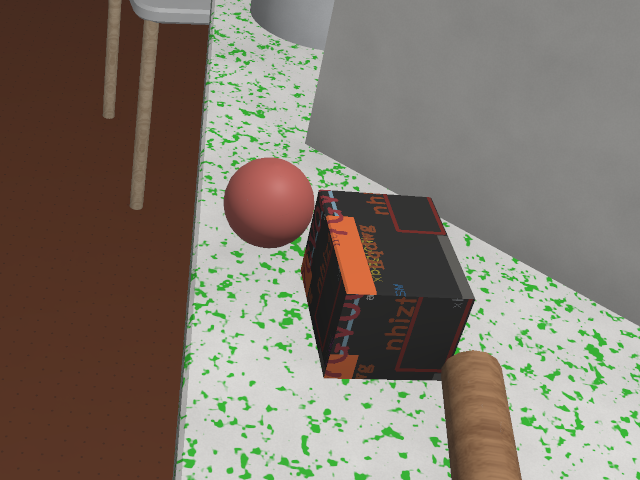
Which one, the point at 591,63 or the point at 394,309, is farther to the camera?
the point at 591,63

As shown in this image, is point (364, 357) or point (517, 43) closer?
point (364, 357)

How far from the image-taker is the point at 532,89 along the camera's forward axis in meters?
0.421

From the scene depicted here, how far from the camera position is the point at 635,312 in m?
0.436

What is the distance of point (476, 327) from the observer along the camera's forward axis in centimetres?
41.3

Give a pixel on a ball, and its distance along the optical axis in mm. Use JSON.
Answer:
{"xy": [269, 202], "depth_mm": 403}

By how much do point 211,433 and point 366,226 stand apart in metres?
0.107

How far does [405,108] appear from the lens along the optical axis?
46.7 cm

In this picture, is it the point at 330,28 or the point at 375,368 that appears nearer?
the point at 375,368

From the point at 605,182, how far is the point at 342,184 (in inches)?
5.52

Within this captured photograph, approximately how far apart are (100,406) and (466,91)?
3.852ft

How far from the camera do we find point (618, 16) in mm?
385

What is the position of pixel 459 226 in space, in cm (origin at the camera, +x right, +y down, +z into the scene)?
(7.4, -0.7, 47.7)

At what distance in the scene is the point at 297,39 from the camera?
62.1 centimetres

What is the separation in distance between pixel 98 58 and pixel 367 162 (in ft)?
6.848

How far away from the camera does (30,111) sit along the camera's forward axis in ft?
7.077

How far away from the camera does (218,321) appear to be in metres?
0.384

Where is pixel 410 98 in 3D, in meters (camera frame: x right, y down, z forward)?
(0.047, -0.073, 0.463)
